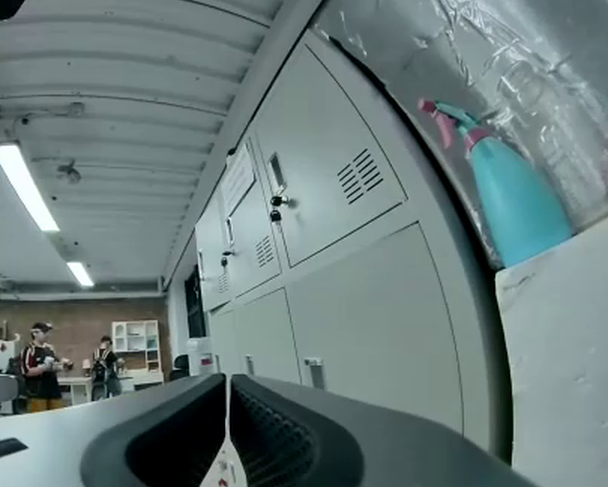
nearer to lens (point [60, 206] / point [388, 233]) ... point [388, 233]
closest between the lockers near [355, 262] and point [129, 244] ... lockers near [355, 262]
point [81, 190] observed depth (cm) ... 158.1
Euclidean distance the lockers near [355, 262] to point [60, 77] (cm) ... 197.1
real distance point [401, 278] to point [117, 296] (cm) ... 516.3
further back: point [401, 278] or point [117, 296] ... point [117, 296]
